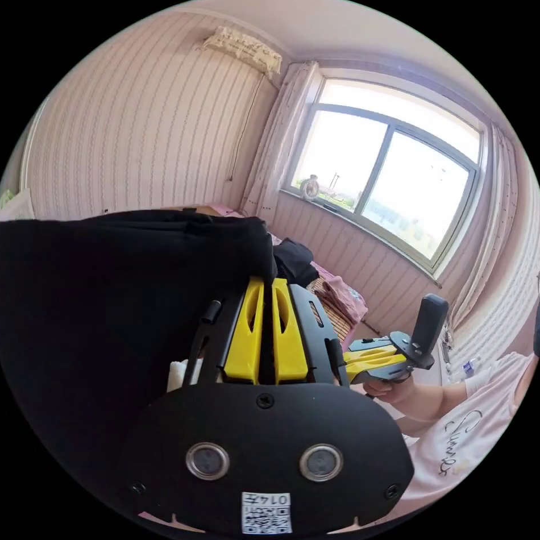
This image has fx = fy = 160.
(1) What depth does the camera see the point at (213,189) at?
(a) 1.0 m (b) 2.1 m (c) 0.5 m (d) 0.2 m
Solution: b
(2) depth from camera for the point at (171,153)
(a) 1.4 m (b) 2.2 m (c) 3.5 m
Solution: a
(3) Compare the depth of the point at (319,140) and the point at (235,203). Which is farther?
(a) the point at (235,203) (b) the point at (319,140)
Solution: a
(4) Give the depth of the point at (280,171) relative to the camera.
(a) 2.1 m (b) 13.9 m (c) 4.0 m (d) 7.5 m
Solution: a
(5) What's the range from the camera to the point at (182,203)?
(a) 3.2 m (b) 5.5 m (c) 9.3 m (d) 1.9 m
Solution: d
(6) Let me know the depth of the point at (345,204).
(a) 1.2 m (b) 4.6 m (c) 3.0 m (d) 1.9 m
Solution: d
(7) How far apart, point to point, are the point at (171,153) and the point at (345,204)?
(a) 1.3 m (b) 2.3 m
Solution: b
